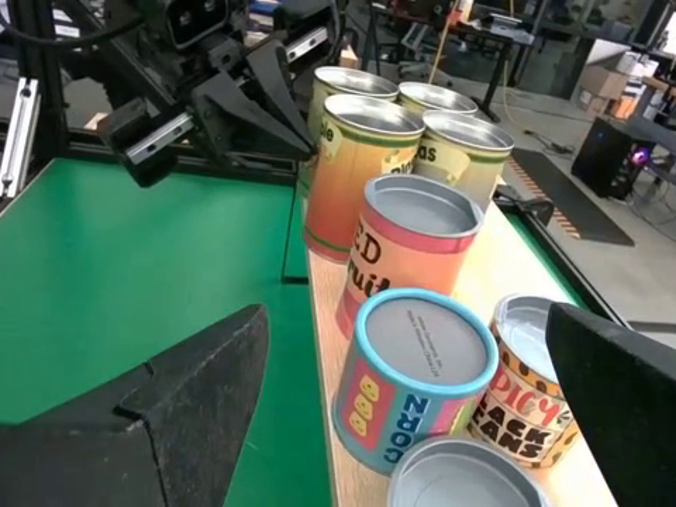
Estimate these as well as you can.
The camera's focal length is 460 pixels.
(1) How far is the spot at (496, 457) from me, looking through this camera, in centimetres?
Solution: Roughly 17.7 centimetres
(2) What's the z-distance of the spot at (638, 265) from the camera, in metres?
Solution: Roughly 2.473 metres
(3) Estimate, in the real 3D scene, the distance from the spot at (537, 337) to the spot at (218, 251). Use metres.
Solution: Roughly 0.415 metres
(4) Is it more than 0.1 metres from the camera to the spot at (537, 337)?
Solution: Yep
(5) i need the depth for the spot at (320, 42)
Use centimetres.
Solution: Roughly 35.1 centimetres
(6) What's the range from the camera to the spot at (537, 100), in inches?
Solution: Roughly 196.9 inches
